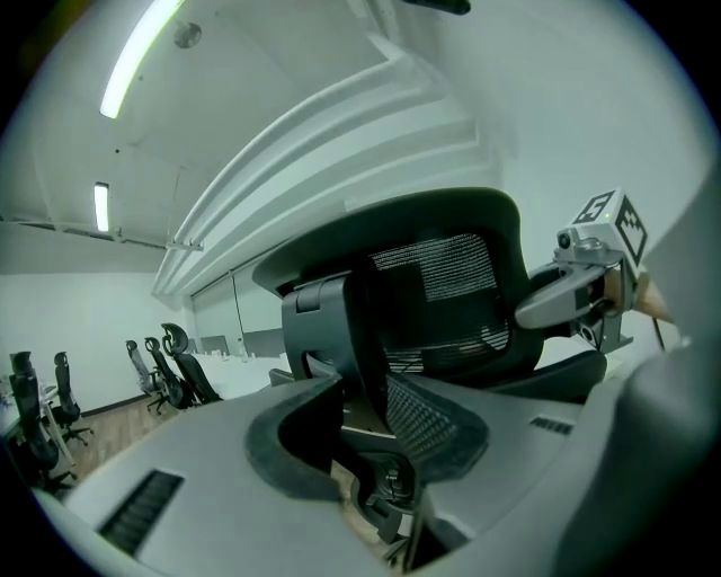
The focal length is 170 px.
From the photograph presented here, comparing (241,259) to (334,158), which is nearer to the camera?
(334,158)

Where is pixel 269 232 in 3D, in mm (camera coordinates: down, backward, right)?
(-500, -1360, -811)

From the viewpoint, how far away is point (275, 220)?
1298 mm

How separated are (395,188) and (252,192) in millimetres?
995

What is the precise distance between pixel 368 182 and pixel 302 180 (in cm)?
46.6

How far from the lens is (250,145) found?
0.653 m

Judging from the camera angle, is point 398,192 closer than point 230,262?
Yes

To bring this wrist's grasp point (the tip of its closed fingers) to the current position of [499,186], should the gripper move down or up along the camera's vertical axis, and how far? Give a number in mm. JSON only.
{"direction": "up", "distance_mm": 660}

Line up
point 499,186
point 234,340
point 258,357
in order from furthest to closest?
point 234,340 → point 258,357 → point 499,186

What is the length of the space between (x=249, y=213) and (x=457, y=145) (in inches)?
64.31

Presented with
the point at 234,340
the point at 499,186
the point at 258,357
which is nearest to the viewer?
the point at 499,186

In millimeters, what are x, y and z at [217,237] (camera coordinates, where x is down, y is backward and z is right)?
(-537, -1411, -1482)

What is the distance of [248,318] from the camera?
181.3cm

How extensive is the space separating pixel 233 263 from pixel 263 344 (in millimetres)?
1147

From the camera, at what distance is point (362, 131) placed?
0.765 metres

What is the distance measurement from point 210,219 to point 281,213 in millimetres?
658

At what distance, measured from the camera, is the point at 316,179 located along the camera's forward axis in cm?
104.9

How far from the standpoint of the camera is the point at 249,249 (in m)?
1.561

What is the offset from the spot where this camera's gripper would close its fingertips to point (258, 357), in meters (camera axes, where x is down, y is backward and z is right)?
(0.571, -1.237, -0.942)

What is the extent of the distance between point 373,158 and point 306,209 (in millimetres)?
601

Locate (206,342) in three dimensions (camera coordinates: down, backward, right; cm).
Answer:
(68.6, -169.8, -200.1)

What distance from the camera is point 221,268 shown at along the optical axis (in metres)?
1.843

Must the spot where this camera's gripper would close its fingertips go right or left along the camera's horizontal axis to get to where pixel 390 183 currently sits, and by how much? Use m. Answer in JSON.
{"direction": "right", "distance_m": 0.176}

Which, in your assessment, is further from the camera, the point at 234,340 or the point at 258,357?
the point at 234,340

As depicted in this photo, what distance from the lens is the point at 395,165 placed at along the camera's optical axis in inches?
37.39

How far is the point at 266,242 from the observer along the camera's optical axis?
58.95 inches

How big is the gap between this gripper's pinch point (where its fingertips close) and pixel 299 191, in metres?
1.358
